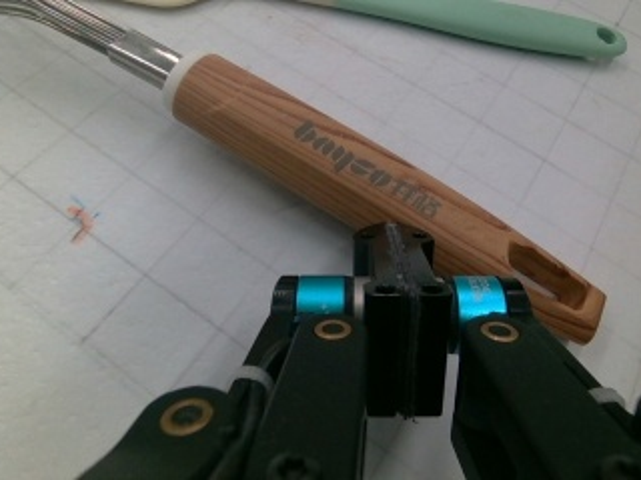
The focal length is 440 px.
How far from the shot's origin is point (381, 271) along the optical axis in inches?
3.04

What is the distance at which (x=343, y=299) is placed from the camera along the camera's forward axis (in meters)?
0.075

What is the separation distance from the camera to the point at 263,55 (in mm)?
143

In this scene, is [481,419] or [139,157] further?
[139,157]

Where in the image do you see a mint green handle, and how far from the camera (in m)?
(483, 23), 0.147 m

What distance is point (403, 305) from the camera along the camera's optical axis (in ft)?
0.232

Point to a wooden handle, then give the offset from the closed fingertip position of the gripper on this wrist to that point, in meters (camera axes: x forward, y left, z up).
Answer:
[373,191], offset (-0.016, 0.005, 0.017)

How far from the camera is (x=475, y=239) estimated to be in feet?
0.295

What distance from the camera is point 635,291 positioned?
0.382 feet

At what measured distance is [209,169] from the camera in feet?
0.407

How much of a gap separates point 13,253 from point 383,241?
0.092m

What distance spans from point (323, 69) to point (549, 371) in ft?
0.381

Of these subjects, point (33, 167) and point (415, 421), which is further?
point (33, 167)

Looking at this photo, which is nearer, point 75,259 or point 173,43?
point 75,259

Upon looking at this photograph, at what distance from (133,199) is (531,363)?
0.104m

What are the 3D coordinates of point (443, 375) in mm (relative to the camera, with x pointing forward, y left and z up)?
(72, -21, -23)

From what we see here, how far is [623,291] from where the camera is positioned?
11.6cm

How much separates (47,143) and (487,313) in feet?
0.405

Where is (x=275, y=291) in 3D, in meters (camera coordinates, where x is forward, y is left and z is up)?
(0.077, 0.008, -0.009)
